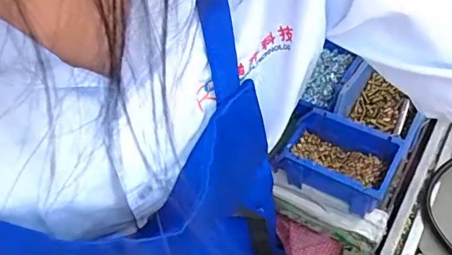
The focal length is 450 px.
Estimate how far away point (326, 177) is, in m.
0.61
